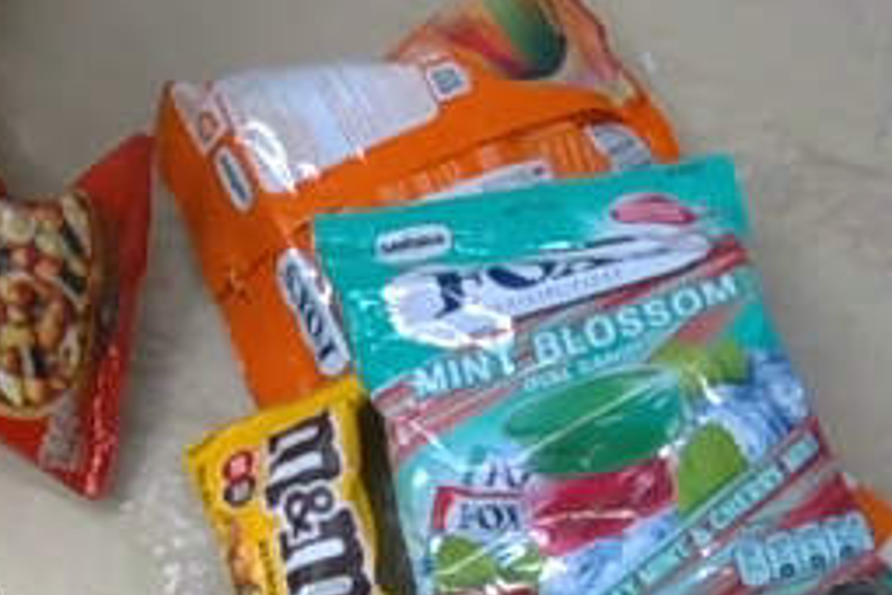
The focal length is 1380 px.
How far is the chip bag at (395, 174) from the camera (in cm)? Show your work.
Physical size ≈ 16.3 cm
Edge pixels: (198, 255), (635, 77)
Size in pixels = sqrt((635 - 198)^2 + (255 - 77)^2) = 472 px
Distance = focal length * physical size / size in pixels = 1380 * 16.3 / 472 = 47.7 cm
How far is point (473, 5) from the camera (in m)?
0.481
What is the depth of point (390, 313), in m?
0.419
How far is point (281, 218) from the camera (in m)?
0.444
